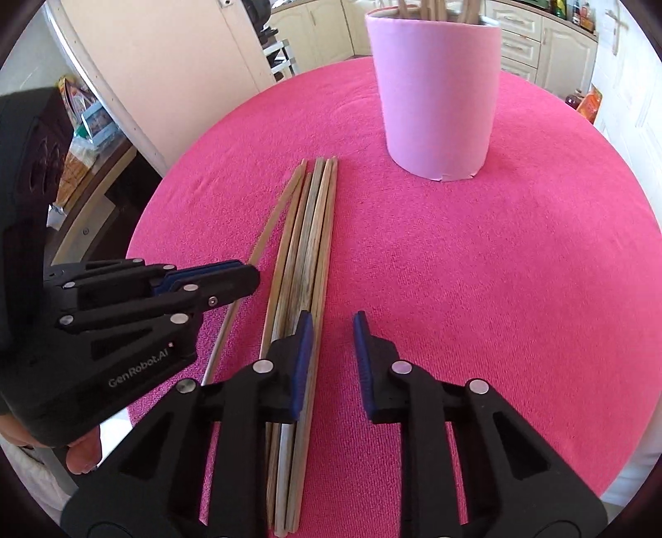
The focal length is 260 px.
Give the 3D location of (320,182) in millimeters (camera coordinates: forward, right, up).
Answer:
(185, -9, 54)

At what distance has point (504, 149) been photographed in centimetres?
16.4

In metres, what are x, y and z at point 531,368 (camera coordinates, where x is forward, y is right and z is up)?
(0.093, 0.104, -0.059)

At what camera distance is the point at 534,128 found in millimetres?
170

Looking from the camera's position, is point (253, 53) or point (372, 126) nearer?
point (372, 126)

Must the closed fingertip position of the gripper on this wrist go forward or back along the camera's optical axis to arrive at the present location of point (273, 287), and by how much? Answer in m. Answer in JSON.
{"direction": "forward", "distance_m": 0.021}

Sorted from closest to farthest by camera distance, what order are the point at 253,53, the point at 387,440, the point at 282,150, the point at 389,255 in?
the point at 387,440, the point at 389,255, the point at 282,150, the point at 253,53

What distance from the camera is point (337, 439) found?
4.05 inches

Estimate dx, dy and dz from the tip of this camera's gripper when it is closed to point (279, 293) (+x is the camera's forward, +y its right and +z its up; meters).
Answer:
(0.019, -0.033, 0.014)

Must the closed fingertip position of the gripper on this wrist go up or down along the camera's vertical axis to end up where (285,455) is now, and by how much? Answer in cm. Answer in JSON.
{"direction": "down", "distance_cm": 6.4}

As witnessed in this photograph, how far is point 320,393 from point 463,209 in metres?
0.138

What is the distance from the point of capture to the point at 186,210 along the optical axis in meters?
0.215

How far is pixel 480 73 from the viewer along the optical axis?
9.2cm

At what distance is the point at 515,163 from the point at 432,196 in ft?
0.284

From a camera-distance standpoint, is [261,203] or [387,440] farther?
[261,203]

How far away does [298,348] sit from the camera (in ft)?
0.304

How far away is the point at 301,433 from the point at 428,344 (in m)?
0.078

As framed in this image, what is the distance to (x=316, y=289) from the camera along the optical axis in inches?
5.62

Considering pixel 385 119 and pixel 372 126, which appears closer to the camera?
pixel 385 119

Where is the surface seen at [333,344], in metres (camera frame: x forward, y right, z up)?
(0.128, 0.000, -0.047)

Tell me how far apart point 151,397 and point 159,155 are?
37.6cm

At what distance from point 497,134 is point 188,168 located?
0.328 meters

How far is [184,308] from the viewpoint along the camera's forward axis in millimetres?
97

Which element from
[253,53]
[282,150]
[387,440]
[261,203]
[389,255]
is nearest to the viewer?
[387,440]

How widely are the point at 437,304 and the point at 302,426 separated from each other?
0.308 feet

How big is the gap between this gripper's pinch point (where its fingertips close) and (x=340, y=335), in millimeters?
6

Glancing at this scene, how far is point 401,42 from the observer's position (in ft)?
0.297
